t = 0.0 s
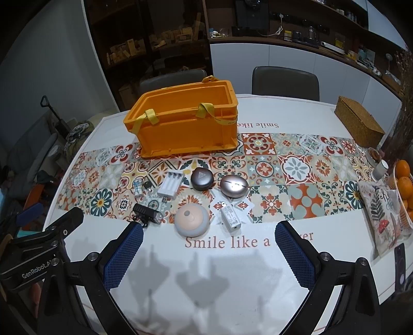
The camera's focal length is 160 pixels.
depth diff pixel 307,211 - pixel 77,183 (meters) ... -0.138
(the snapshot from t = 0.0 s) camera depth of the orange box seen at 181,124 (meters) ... 0.368
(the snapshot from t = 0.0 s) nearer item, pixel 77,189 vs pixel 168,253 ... pixel 168,253
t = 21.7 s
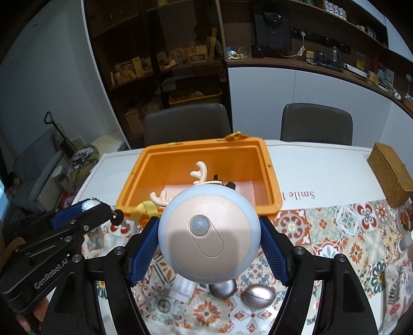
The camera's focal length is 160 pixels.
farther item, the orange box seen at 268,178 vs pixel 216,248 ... orange box seen at 268,178
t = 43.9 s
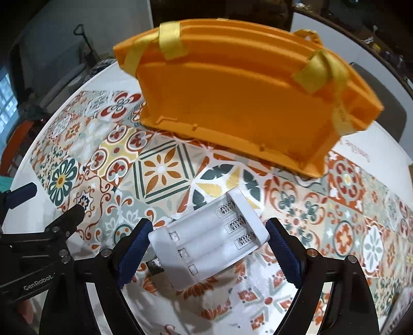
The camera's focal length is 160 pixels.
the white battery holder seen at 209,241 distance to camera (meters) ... 0.101
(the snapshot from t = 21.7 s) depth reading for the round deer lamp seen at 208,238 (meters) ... 0.091
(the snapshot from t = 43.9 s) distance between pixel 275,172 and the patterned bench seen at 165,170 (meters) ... 0.144
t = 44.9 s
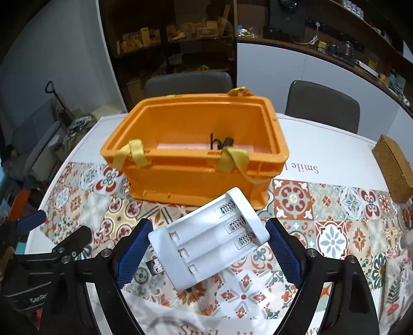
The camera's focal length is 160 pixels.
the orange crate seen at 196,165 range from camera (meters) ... 0.217
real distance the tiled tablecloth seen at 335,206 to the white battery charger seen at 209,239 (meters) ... 0.349
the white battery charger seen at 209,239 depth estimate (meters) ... 0.102
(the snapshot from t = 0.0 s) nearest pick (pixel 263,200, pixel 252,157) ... pixel 263,200
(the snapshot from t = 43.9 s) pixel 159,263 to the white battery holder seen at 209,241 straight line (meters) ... 0.088
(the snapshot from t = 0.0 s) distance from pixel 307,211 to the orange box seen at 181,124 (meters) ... 0.364
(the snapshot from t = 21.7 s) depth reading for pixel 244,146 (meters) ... 0.351
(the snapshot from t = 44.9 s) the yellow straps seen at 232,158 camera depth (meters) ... 0.186
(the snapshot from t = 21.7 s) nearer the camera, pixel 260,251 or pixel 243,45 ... pixel 260,251
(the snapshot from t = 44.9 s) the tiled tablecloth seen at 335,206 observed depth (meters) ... 0.283
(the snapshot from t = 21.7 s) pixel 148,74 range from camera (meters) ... 0.818
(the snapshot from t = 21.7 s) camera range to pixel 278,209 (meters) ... 0.218
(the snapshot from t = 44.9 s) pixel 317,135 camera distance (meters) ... 0.436
